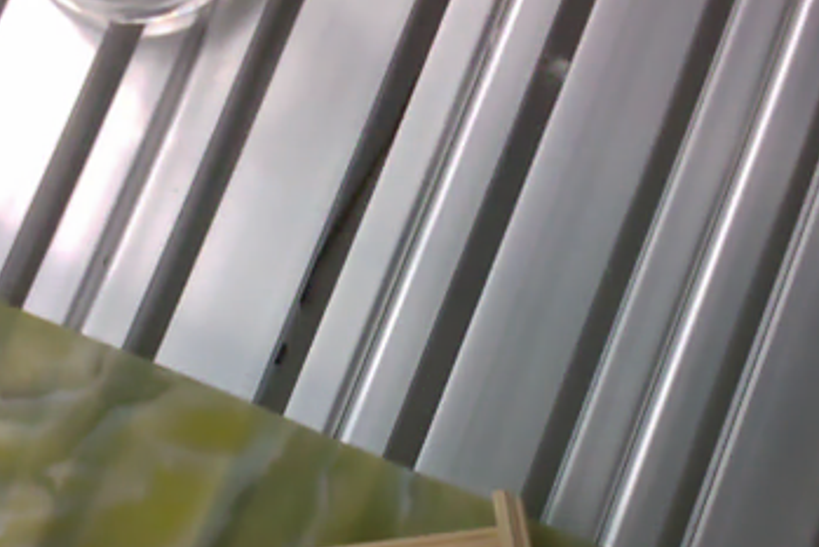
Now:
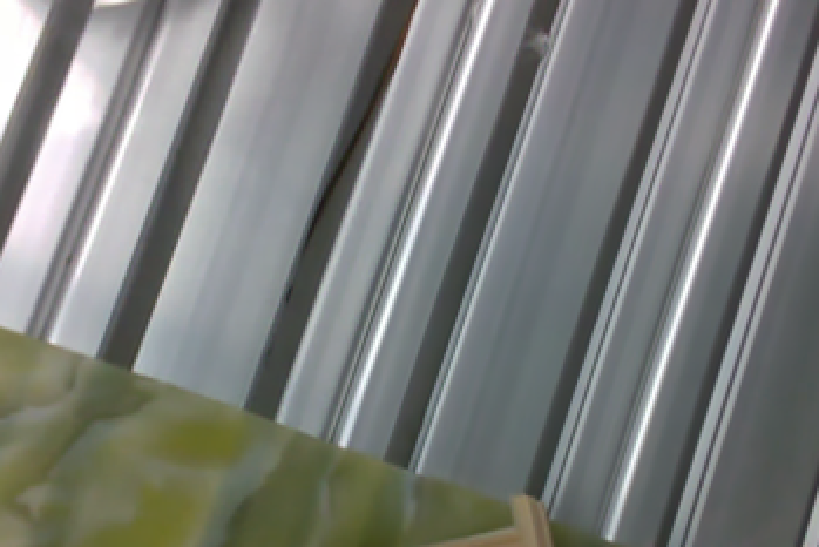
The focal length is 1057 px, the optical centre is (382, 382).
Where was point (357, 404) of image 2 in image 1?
[360, 405]
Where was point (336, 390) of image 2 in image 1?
[341, 389]
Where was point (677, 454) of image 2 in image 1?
[680, 468]
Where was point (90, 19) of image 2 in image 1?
[137, 48]
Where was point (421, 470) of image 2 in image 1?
[418, 469]
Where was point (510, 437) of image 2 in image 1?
[509, 443]
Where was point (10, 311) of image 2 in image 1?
[50, 305]
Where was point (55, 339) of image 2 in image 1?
[87, 331]
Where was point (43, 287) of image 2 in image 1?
[80, 285]
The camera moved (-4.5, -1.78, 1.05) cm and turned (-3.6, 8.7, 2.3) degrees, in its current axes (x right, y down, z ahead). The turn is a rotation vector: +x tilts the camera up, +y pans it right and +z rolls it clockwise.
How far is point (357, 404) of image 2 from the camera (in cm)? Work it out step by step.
In image 1: (360, 405)
Lens distortion: small
With the camera's turn undone = (360, 405) rotated by (3.6, -8.7, -2.3) degrees = (197, 342)
Parallax in x = 197 - 357 = -160 px
Pixels from centre = 197 - 382 = -185 px
Depth = (focal length * move right - pixels from centre * move ahead) / parallax = (1057 * (-4.5) - (-185) * 1.05) / (-160) = (-4756.5 - (-194.25)) / (-160) = -4562.25 / (-160) = 28.5 cm
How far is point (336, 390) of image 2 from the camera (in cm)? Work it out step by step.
In image 1: (341, 389)
Lens distortion: small
With the camera's turn undone = (341, 389) rotated by (3.6, -8.7, -2.3) degrees = (177, 327)
Parallax in x = 177 - 336 = -159 px
Pixels from centre = 177 - 382 = -205 px
Depth = (focal length * move right - pixels from centre * move ahead) / parallax = (1057 * (-4.5) - (-205) * 1.05) / (-159) = (-4756.5 - (-215.25)) / (-159) = -4541.25 / (-159) = 28.6 cm
